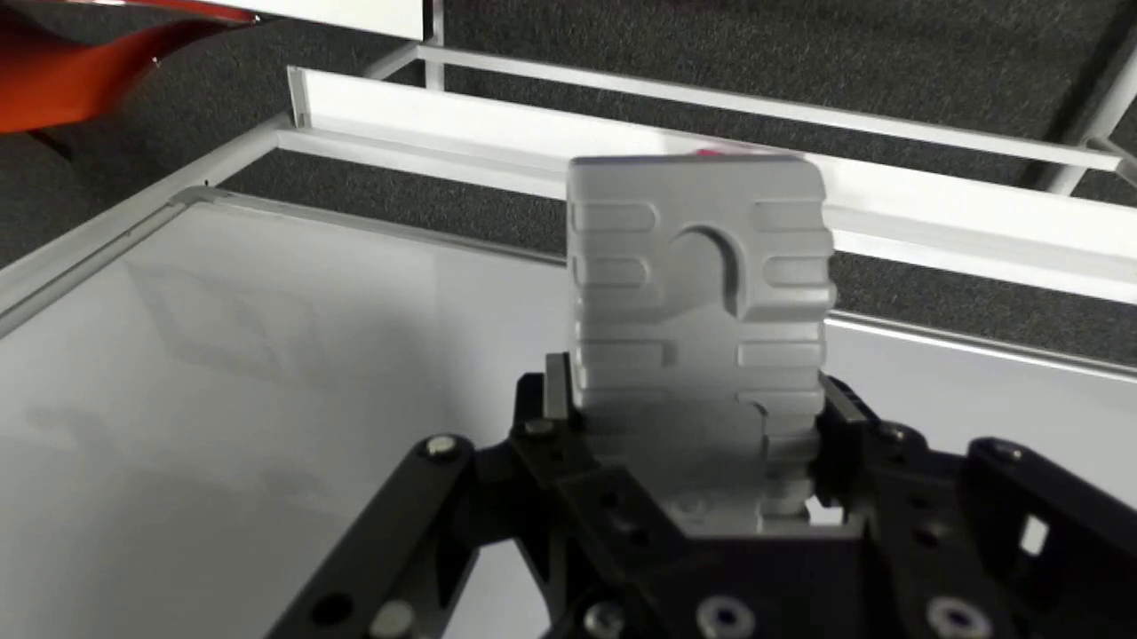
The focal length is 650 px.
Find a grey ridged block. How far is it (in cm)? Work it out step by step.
Position in the image: (700, 240)
Opposite edges: (571, 347), (823, 343)
Apparent span = sqrt((823 - 571)**2 + (347 - 343)**2) = 252 px
Actual span ~ 5.1 cm
Distance = focal length * actual span / apparent span = 650 * 5.1 / 252 = 13.2 cm
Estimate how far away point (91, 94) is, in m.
0.764
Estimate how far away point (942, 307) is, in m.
1.556
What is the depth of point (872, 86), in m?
1.344
